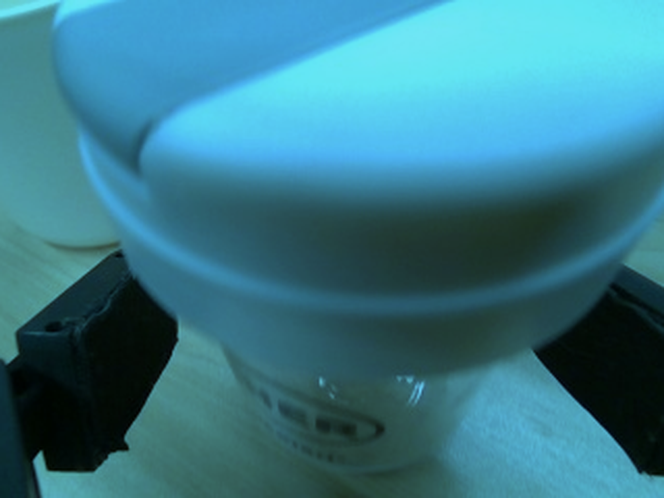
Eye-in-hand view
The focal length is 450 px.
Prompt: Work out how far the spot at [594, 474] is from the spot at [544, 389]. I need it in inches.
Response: 1 inch.

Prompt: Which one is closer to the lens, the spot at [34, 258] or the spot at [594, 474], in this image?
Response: The spot at [594, 474].

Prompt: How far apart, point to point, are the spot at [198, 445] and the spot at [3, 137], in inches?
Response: 4 inches.

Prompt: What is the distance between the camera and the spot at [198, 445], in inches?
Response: 5 inches.

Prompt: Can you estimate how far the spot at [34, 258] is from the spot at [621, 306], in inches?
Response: 8 inches.

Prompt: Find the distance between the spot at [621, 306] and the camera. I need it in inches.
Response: 3 inches.

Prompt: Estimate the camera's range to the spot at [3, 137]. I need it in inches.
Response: 5 inches.

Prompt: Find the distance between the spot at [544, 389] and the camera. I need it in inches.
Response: 6 inches.

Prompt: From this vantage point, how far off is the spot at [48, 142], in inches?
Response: 6 inches.

